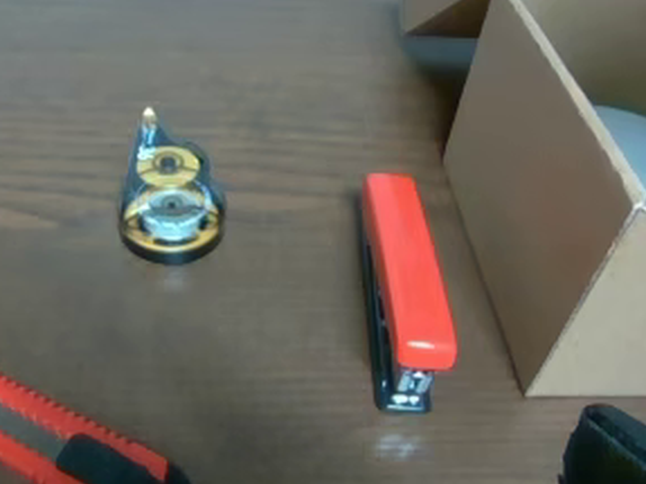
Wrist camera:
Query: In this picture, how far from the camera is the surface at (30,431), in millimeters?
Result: Close to 233mm.
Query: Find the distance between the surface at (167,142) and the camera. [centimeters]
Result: The depth is 34.0cm.
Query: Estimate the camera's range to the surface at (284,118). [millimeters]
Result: Approximately 382mm.
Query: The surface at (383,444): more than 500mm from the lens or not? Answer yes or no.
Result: no
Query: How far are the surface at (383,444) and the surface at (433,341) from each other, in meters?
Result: Just about 0.044m.
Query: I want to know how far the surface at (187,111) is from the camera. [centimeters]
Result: 37.5cm.
